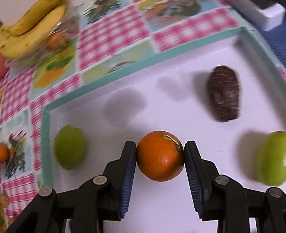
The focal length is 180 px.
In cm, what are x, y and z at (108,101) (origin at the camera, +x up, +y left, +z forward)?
(1.8, 4.4, 23.2)

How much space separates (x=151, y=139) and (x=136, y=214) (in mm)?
106

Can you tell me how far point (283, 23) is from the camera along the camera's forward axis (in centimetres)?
18.8

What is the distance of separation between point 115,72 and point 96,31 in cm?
14.1

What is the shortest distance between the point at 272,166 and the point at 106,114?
0.624 feet

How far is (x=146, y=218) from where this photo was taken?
0.556 feet

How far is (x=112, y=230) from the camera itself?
0.175 metres

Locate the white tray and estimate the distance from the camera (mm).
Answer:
(189, 228), 152 mm

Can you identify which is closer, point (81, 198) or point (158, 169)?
point (81, 198)

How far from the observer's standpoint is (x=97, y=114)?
0.759ft

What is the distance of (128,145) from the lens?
0.376ft

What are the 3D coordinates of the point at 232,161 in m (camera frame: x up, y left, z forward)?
(-0.047, -0.087, 0.161)

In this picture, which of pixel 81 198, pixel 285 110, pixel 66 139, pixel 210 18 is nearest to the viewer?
pixel 81 198

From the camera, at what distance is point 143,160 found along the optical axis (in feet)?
0.377

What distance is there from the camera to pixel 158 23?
0.812 feet

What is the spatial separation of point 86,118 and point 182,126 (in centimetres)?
12.6

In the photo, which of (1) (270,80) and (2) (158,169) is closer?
(2) (158,169)

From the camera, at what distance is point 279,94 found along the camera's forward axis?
0.503ft
